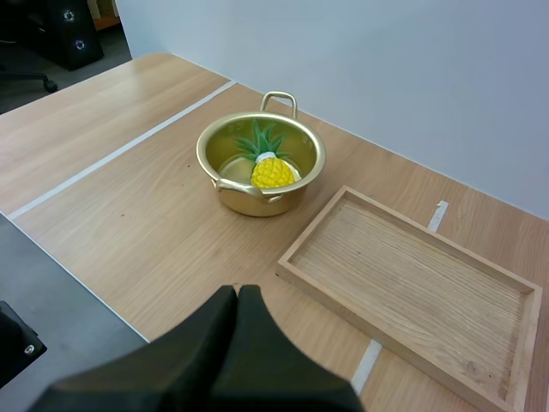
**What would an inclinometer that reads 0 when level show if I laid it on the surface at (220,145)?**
80 deg

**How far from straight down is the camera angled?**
41 deg

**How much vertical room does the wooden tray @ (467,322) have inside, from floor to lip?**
16 millimetres

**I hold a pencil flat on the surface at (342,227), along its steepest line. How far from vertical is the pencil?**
90 deg

